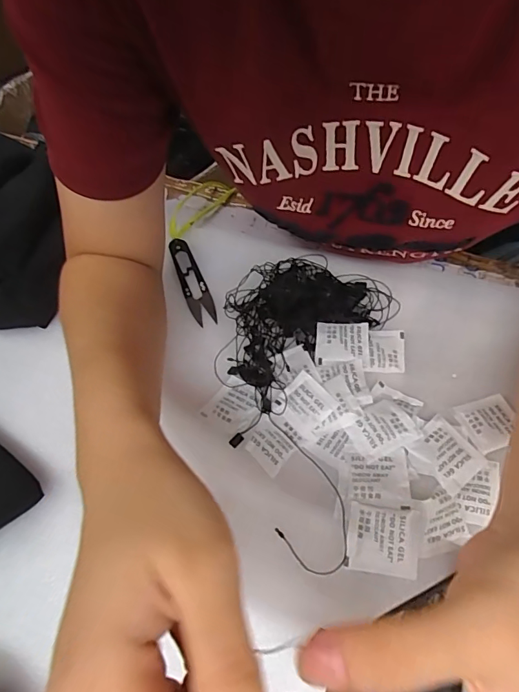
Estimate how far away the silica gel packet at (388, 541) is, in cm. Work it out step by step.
Opposite edges: (383, 508), (383, 575)
Physical span: about 4.1 cm
Span in pixels = 575 - 508 = 67 px
Focal length: about 440 px
Distance = focal length * physical span / span in pixels = 440 * 4.1 / 67 = 26.9 cm
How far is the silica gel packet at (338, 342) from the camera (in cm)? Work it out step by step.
Opposite edges: (315, 345), (369, 345)
Physical span: about 4.3 cm
Span in pixels = 369 - 315 = 54 px
Distance = focal length * physical span / span in pixels = 440 * 4.3 / 54 = 35.0 cm
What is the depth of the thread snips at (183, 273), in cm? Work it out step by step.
Opposite edges: (170, 241), (203, 326)
Physical span: about 8.4 cm
Span in pixels = sqrt((203 - 170)^2 + (326 - 241)^2) = 91 px
Distance = focal length * physical span / span in pixels = 440 * 8.4 / 91 = 40.6 cm
